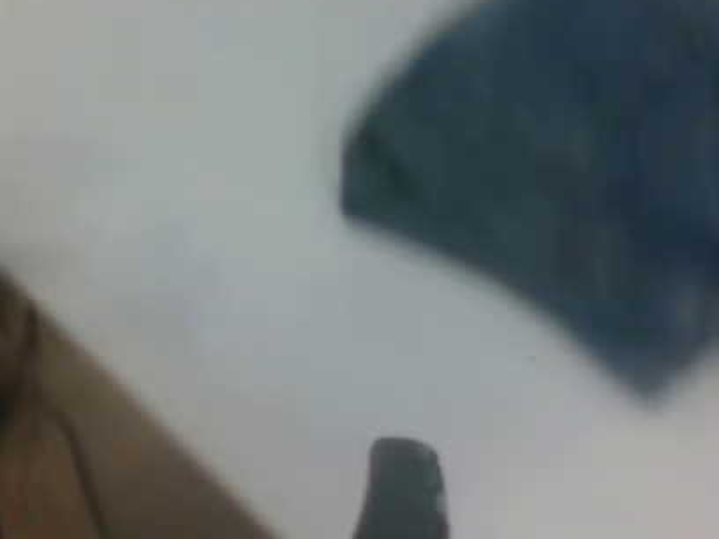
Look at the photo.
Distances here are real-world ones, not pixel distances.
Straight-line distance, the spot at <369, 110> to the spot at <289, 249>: 100 mm.
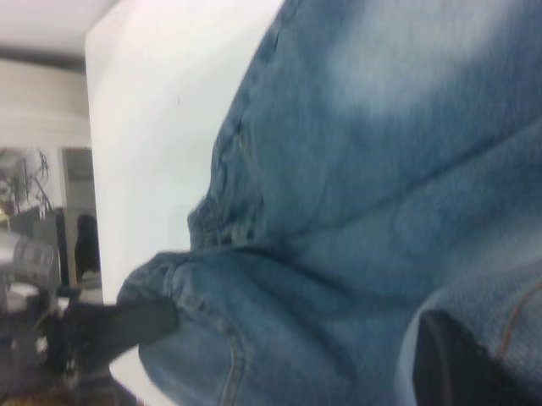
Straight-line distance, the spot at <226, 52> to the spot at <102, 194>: 468 mm.
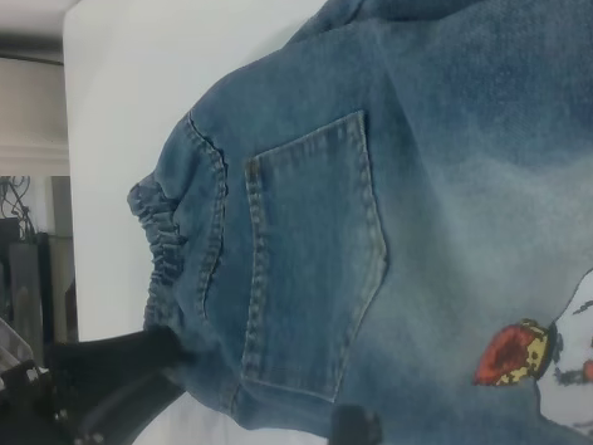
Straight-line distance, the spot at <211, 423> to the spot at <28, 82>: 529 mm.
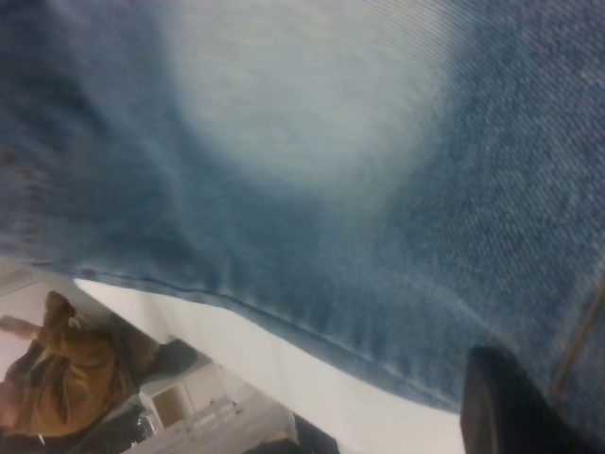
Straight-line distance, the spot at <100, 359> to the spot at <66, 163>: 1997 mm.
